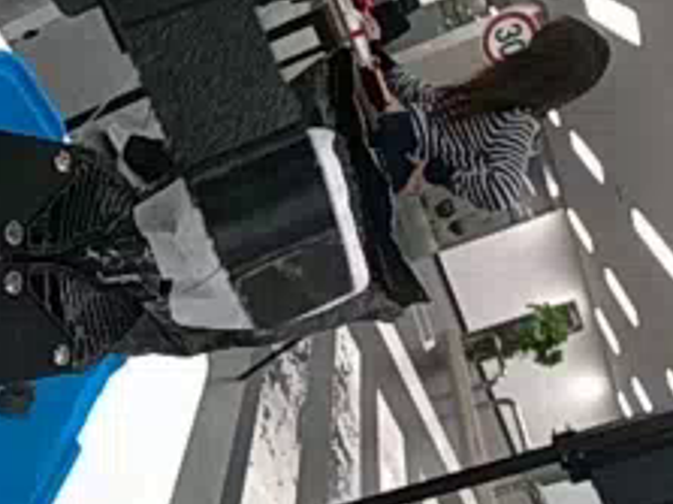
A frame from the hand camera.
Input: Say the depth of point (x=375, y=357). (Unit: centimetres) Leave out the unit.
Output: 498
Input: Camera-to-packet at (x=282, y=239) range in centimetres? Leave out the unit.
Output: 16
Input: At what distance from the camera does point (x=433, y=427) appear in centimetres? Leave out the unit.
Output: 617
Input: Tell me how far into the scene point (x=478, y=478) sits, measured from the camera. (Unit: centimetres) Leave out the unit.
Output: 178
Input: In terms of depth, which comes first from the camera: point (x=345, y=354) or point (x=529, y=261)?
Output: point (x=345, y=354)
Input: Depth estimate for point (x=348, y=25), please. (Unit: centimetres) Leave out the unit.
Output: 181
